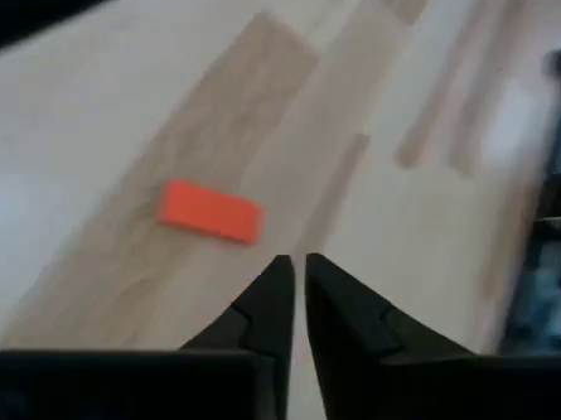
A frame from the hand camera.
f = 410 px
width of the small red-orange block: 2.1 cm.
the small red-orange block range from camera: 19.7 cm.
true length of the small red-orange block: 5.0 cm.
